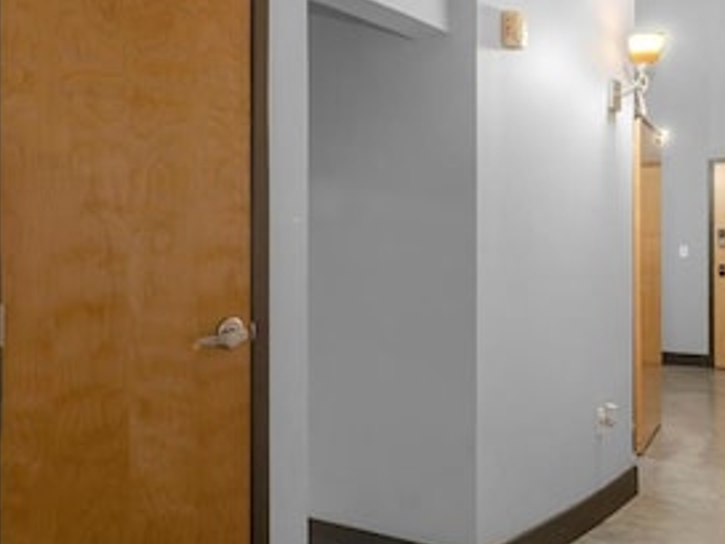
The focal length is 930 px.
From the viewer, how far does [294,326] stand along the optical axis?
2693mm

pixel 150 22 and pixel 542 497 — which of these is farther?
pixel 542 497

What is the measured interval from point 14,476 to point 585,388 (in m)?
3.03

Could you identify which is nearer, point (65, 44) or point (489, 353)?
point (65, 44)

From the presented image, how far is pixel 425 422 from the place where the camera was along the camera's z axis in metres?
3.62

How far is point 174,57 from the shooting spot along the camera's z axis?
229cm

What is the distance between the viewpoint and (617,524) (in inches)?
178

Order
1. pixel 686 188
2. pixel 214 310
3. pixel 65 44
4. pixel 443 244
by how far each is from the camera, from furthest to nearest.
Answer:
pixel 686 188 → pixel 443 244 → pixel 214 310 → pixel 65 44

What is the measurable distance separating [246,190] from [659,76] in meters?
8.76

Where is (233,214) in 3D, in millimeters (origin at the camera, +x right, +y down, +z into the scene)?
(-351, -155, 2465)

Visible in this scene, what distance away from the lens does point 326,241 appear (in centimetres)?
388

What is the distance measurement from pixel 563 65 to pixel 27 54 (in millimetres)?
2792

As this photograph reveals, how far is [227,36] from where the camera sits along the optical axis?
2.44 m

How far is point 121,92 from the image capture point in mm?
2155

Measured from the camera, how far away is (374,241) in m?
3.75

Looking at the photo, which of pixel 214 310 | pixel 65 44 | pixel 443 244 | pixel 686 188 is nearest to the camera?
pixel 65 44

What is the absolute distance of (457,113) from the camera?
3520 mm

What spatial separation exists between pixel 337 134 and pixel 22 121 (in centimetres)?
200

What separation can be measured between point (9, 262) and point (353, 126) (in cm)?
207

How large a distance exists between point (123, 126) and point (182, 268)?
393 mm

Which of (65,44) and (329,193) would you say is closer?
(65,44)

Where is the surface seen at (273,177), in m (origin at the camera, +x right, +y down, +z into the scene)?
(-0.26, -0.27, 2.61)

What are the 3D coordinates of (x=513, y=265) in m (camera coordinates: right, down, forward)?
(0.57, -0.03, 3.76)
